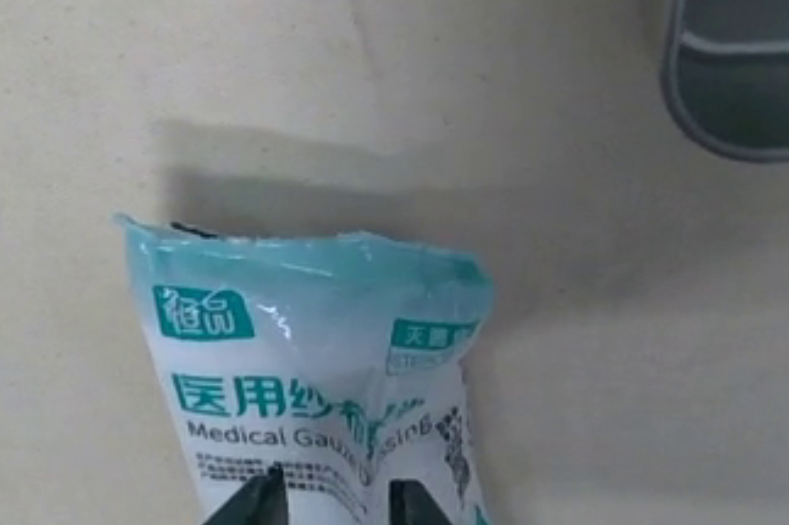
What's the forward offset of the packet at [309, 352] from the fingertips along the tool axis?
0.012 m
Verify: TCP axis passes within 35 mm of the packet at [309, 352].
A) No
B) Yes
B
